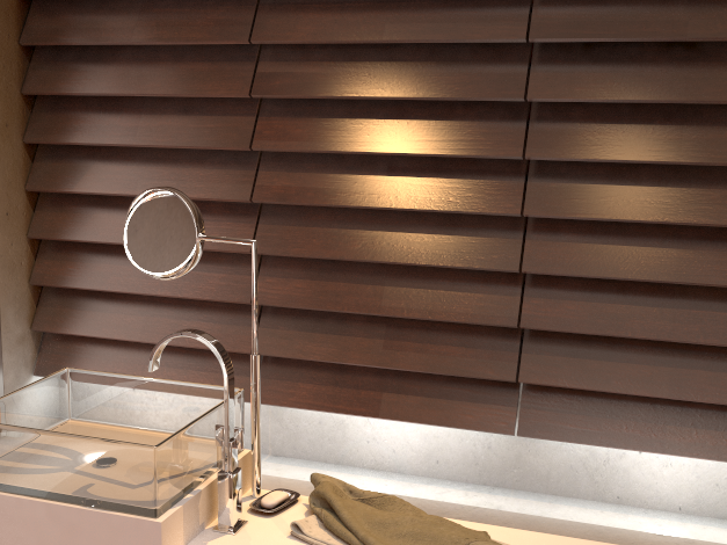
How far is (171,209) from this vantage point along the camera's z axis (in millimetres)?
2010

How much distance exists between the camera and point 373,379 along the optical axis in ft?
12.3

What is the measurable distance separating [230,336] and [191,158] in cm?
69

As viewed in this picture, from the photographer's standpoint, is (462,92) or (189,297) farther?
(189,297)

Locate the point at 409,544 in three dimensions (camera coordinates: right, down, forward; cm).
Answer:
(8, 46, 175)

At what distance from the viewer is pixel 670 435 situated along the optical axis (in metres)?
3.40

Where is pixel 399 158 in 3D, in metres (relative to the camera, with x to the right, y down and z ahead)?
(0.13, -0.40, 3.59)

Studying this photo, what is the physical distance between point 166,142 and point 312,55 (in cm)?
64

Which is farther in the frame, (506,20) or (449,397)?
(449,397)

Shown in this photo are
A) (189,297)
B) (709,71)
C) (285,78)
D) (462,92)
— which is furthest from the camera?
(189,297)

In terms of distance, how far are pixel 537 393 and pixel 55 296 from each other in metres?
1.96

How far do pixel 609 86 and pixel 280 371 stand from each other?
1.57m

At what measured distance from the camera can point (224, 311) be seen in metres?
3.90

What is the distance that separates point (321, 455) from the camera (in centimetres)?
400

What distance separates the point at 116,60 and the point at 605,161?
1.86 metres

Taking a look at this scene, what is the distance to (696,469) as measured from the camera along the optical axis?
3.54 meters

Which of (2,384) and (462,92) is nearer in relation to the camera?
(462,92)

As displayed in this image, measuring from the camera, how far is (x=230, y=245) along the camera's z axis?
3.78 meters

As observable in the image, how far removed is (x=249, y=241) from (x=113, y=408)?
491mm

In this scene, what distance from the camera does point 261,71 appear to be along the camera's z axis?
3.65 m

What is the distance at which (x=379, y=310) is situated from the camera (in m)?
3.63

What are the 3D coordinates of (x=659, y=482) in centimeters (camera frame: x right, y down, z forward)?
(101, 72, 359)

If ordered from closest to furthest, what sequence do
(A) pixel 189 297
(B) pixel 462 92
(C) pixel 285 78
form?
1. (B) pixel 462 92
2. (C) pixel 285 78
3. (A) pixel 189 297
